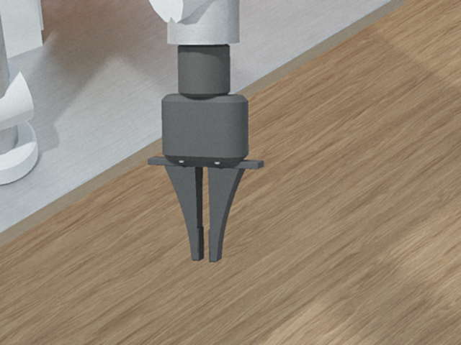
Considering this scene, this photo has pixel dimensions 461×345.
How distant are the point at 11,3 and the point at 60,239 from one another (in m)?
0.93

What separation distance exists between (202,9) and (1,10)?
761 millimetres

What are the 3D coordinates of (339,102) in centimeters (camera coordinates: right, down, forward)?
(25.4, -16.3, 291.5)

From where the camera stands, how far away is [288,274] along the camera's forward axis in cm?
256.5

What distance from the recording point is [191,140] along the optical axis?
110.5 centimetres

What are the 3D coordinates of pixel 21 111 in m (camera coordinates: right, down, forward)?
(-0.268, -0.079, 1.604)

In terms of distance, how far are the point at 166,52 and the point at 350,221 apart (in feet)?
3.06

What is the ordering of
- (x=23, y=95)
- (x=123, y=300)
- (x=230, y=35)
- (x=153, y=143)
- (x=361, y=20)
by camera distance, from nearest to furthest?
(x=230, y=35) < (x=23, y=95) < (x=153, y=143) < (x=361, y=20) < (x=123, y=300)

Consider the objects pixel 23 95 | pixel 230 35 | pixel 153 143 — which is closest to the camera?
pixel 230 35

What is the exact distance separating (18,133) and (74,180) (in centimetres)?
10.0

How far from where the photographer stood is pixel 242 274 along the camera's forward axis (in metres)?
2.56

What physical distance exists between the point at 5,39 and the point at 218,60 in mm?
787

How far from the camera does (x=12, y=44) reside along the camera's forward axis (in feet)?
5.97

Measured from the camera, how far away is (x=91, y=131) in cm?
173.3

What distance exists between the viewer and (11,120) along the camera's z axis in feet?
5.27

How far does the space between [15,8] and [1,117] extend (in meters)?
0.25

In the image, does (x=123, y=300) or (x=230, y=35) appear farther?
(x=123, y=300)

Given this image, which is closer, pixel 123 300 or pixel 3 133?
pixel 3 133

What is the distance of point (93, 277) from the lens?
2549 mm

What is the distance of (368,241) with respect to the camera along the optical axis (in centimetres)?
262.9

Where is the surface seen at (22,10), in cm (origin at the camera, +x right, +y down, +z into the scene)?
(-29.7, -23.2, 178.8)

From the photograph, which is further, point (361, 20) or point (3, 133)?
point (361, 20)

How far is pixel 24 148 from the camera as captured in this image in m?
1.66
